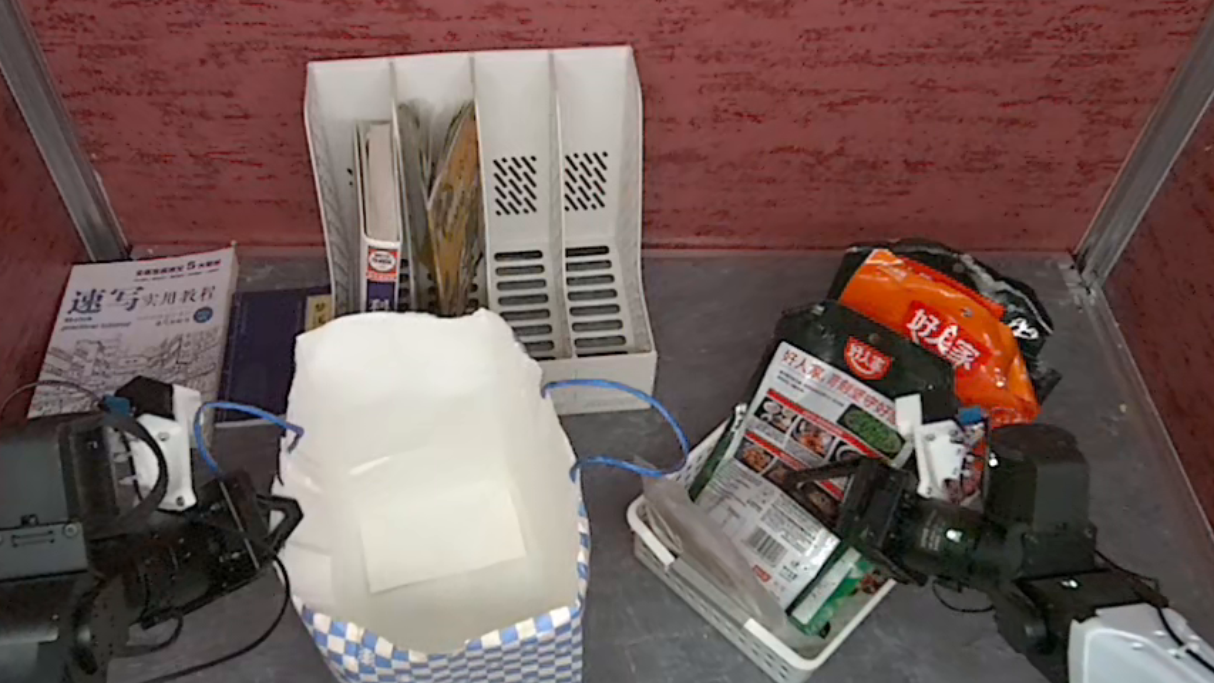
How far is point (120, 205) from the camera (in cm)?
120.8
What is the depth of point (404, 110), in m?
1.051
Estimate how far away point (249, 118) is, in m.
1.116
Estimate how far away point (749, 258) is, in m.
1.246
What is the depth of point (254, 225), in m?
1.232
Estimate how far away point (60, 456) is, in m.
0.532
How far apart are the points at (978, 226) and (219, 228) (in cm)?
93.0
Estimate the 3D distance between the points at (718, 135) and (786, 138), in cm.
7.6
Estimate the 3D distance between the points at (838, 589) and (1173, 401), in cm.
50.8
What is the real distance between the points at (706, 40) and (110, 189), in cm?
70.3
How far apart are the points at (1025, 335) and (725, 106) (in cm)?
40.4
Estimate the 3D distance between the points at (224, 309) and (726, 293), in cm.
57.5
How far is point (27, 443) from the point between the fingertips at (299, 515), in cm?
23.1
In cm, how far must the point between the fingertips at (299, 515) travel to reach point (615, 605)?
34.2
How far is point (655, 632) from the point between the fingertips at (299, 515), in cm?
37.1
